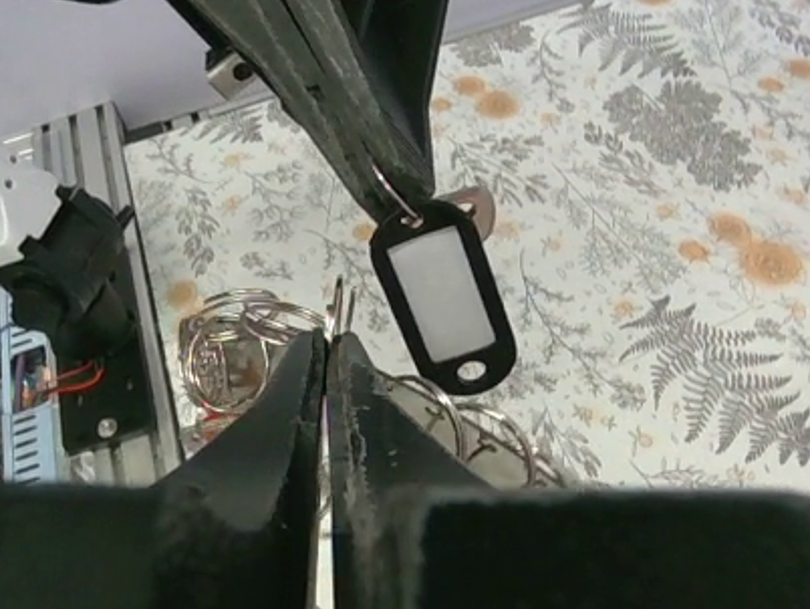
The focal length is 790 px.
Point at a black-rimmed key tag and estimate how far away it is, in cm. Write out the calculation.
Location: (428, 257)
Opposite edges: (412, 219), (484, 390)
Span in pixels = √((484 − 412)² + (390 − 219)²) = 186 px
Actual span ≈ 3.9 cm
Distance from the camera = focal length × actual span / span in pixels = 790 × 3.9 / 186 = 16.6 cm
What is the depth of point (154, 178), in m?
0.765
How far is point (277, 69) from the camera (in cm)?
16.2
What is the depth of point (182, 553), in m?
0.033
